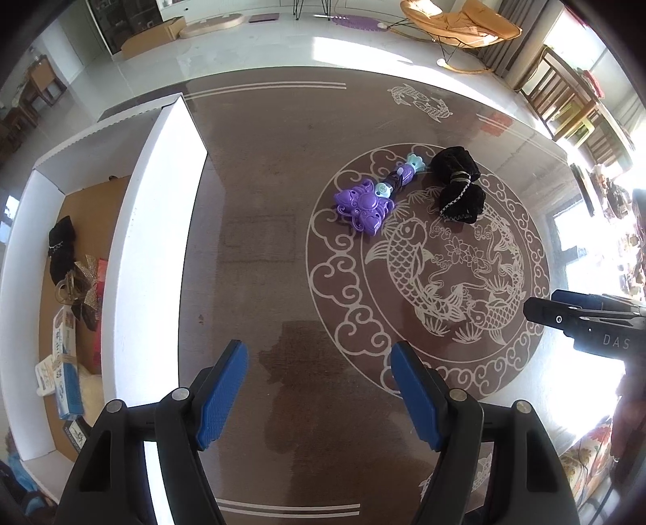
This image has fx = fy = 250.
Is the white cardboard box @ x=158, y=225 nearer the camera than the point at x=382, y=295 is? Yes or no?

yes

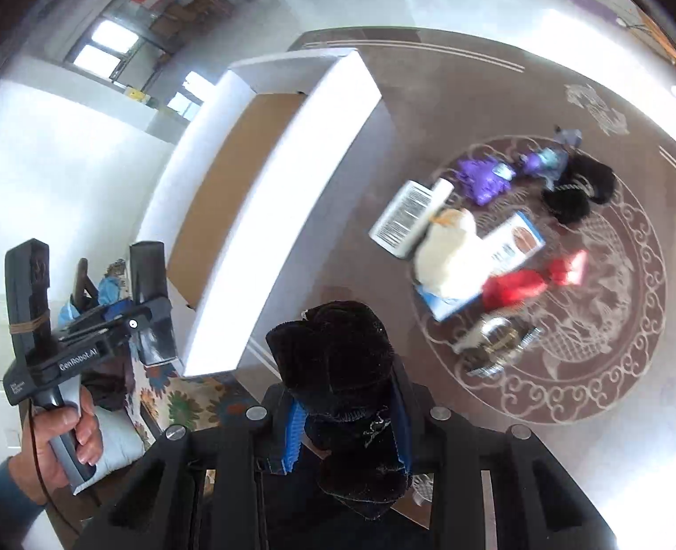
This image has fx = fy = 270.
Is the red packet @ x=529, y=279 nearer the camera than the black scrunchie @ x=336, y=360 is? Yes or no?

no

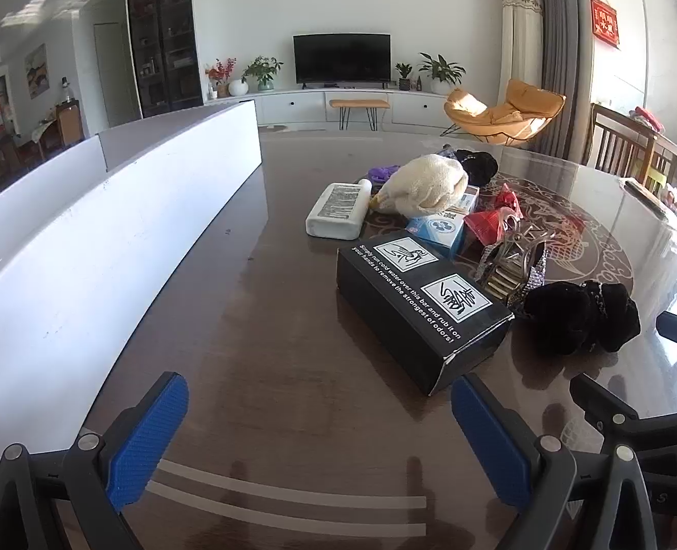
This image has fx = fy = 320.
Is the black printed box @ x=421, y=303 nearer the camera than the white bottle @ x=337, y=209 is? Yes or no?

yes

